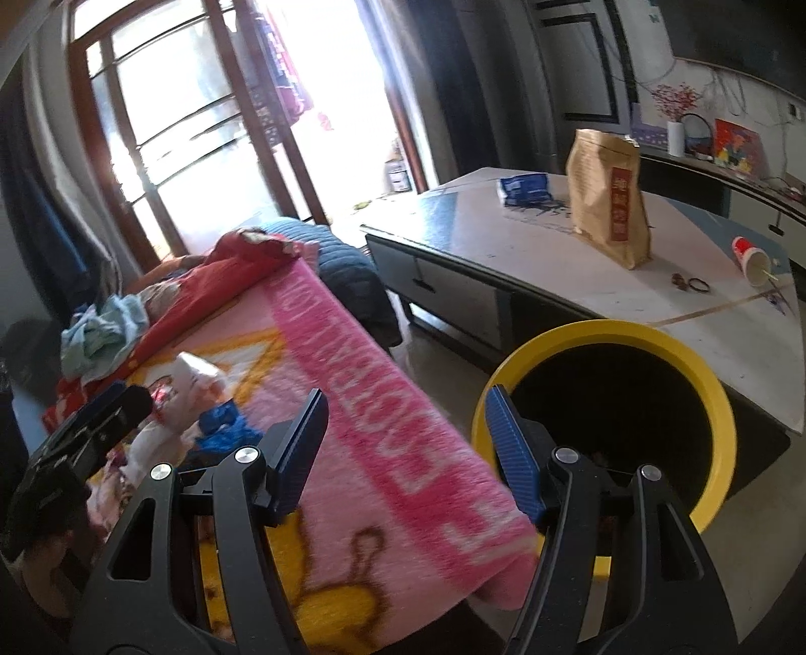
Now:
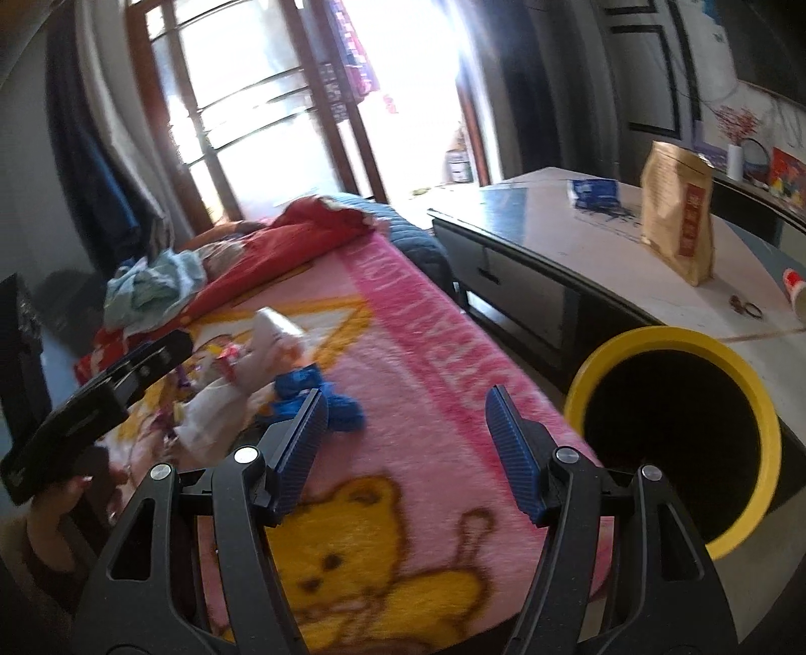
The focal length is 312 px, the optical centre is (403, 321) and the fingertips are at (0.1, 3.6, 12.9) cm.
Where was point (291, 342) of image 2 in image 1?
[208, 382]
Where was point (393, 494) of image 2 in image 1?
[297, 516]
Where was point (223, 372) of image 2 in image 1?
[153, 415]
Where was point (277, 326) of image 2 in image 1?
[194, 368]
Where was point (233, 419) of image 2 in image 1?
[167, 457]
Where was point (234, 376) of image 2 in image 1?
[163, 418]
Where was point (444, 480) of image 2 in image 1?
[338, 502]
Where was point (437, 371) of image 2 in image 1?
[336, 397]
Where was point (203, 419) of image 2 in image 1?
[142, 459]
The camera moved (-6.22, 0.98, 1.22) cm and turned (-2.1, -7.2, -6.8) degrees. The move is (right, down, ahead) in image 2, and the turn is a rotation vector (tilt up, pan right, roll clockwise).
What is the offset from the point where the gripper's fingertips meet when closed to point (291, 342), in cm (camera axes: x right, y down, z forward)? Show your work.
Match in image 1: (208, 382)
Lens distortion: too large to triangulate
Estimated depth ≈ 27.3 cm
Right of the camera ≈ -10.2 cm
Down from the camera ≈ 2.0 cm
From the fingertips = (right, down, depth) − fingertips = (-10.2, 2.0, 27.3) − (0.1, 3.6, 12.9) = (-10.3, -1.6, 14.4) cm
Between the fingers? no
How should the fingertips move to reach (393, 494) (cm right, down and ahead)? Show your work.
Match in image 1: (297, 516)
Lens distortion: too large to triangulate
Estimated depth ≈ 18.6 cm
Right of the camera ≈ -0.6 cm
Down from the camera ≈ 11.6 cm
From the fingertips = (right, down, depth) − fingertips = (-0.6, 11.6, 18.6) − (0.1, 3.6, 12.9) = (-0.7, 8.0, 5.7) cm
Between the fingers? no
